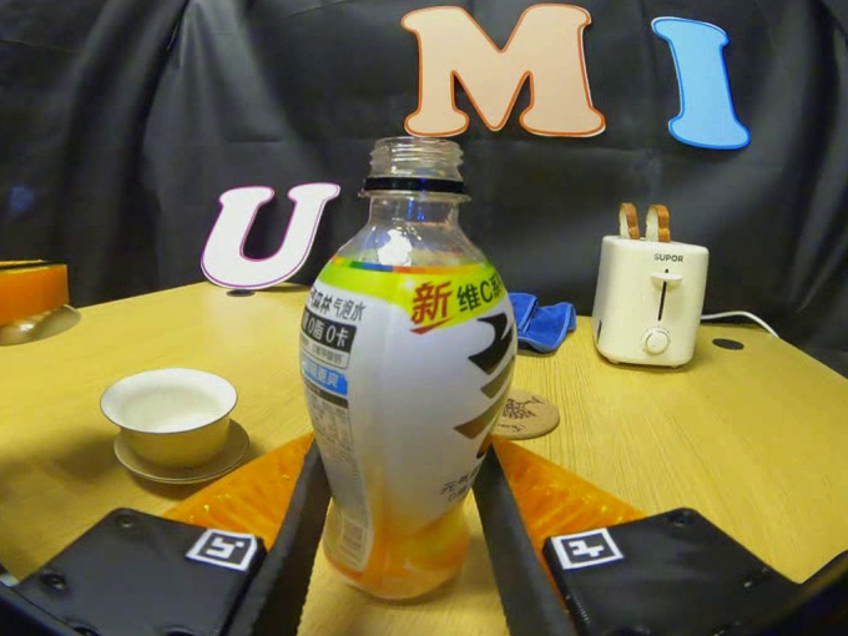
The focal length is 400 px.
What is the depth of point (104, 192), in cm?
79.6
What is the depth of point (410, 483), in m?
0.104
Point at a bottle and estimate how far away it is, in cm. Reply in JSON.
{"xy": [410, 338], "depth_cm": 9.4}
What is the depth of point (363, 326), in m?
0.096
